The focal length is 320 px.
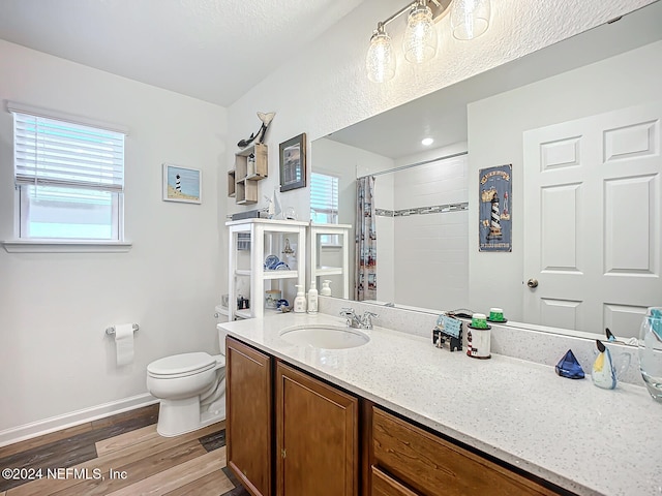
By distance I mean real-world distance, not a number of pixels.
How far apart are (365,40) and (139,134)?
6.21 feet

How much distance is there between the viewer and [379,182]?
163 cm

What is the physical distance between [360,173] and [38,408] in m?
2.60

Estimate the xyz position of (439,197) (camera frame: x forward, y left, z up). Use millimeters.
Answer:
(1377, -469, 218)

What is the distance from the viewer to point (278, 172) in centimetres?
232

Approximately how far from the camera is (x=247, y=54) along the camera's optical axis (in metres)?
2.14

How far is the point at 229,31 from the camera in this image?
1.90 meters

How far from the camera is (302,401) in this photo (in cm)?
111

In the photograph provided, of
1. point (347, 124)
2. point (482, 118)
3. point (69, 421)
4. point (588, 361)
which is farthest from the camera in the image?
point (69, 421)

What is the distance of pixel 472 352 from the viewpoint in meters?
1.12

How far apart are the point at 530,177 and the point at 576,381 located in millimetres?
660

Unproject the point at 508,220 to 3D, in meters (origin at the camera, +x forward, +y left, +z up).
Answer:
(1.16, -0.65, 0.10)

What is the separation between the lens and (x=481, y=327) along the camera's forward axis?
1117 mm

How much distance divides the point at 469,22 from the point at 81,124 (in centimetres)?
252

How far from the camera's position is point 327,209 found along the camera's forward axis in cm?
195

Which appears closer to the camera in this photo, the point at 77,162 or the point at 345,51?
the point at 345,51

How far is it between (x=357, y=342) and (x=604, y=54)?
135 centimetres

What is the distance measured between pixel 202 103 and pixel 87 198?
48.4 inches

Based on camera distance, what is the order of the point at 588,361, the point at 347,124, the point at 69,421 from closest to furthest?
1. the point at 588,361
2. the point at 347,124
3. the point at 69,421

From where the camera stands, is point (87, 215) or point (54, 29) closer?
point (54, 29)

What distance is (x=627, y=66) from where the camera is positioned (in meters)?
0.91

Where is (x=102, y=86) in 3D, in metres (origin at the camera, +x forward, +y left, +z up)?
(2.34, 1.69, 1.20)

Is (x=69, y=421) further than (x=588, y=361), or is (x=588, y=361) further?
(x=69, y=421)
